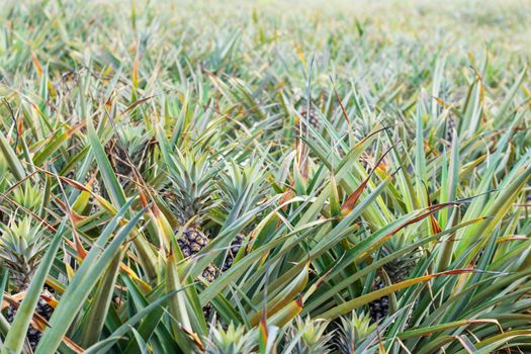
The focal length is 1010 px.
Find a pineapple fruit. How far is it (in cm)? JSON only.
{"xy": [191, 202], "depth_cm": 219.7}
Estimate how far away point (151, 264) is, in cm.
200.0
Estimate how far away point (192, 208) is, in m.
2.21
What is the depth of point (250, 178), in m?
2.15
